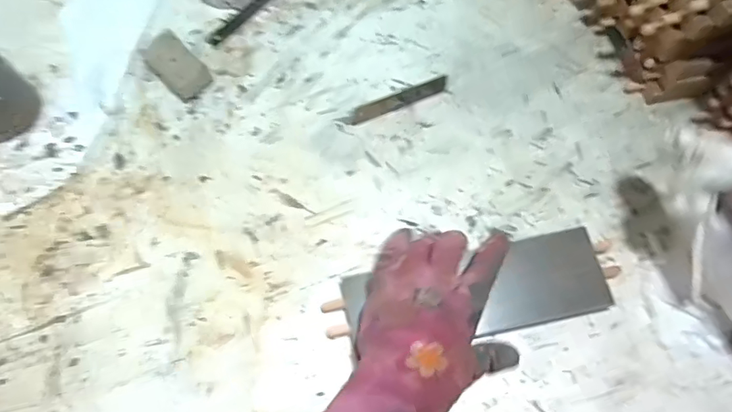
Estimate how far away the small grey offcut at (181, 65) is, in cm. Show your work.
Edges: (151, 40), (202, 91)
Physical size ≈ 6.8 cm
Size in pixels = √((202 - 151)² + (91 - 40)²) = 72 px
Focal length ≈ 500 px
Distance = focal length × physical size / size in pixels = 500 × 6.8 / 72 = 47.2 cm
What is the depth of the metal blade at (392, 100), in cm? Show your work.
Edges: (341, 121), (446, 81)
Physical size ≈ 10.6 cm
Size in pixels = √((446 - 341)² + (121 - 81)²) = 112 px
Distance = focal length × physical size / size in pixels = 500 × 10.6 / 112 = 47.3 cm
